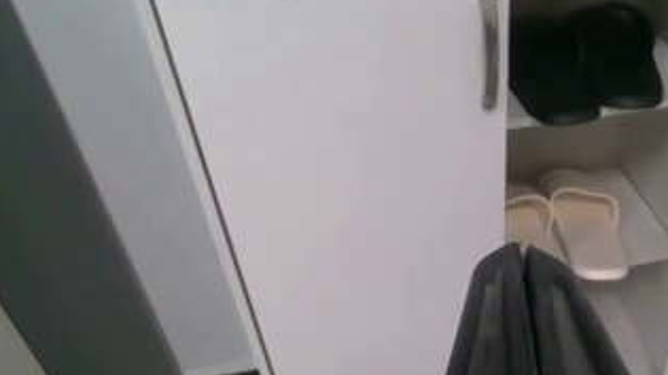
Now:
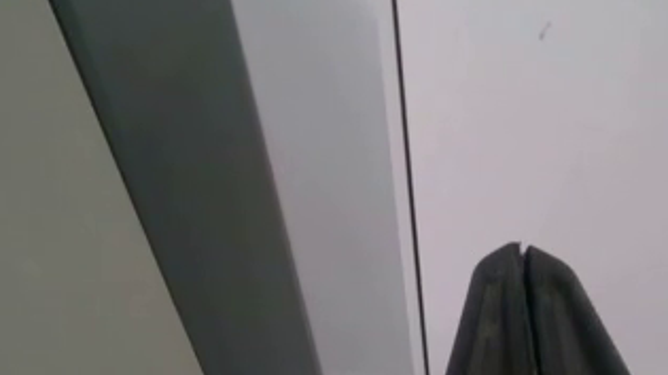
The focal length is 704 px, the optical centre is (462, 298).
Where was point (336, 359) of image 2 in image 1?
[188, 350]
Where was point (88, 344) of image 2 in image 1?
out of view
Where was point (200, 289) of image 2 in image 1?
[19, 276]
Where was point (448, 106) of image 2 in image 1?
[214, 65]
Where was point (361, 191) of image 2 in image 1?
[182, 179]
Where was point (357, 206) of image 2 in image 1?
[181, 194]
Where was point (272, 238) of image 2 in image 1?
[99, 234]
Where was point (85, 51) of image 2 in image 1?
out of view
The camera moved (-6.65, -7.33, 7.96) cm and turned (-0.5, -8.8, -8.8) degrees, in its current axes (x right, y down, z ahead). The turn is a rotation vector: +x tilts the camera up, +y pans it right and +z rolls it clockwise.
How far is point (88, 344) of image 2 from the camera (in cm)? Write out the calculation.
Match in image 1: out of view, so can't triangulate
Depth by eye ≈ 62.5 cm
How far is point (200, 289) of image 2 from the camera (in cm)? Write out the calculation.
Match in image 1: (19, 276)
Lens distortion: small
Corrected for the turn = (19, 276) rotated by (0.5, 8.8, 8.8) degrees = (165, 217)
Parallax in y = 217 - 289 = -72 px
Pixels from centre = 217 - 298 = -81 px
Depth = (focal length · move down - pixels from centre · move ahead) / parallax = (704 · (-7.33) - (-81) · 7.96) / (-72) = (-5160.32 - (-644.76)) / (-72) = -4515.56 / (-72) = 62.7 cm
